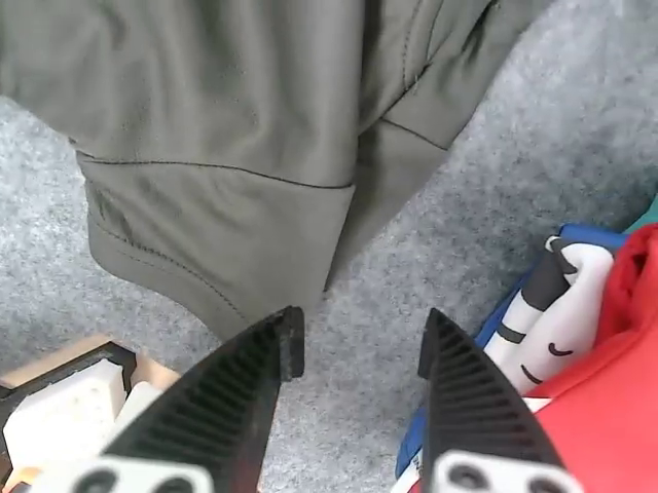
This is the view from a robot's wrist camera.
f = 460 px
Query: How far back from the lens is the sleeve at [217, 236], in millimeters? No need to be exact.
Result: Depth: 202 millimetres.
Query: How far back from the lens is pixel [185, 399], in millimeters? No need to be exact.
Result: Depth: 91 millimetres.
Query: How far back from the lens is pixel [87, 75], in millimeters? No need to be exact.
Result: Depth: 175 millimetres.
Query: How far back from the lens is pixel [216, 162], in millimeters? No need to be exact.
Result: Depth: 190 millimetres.
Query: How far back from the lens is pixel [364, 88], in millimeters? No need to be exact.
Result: Depth: 182 millimetres.
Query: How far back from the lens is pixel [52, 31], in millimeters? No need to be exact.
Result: Depth: 169 millimetres.
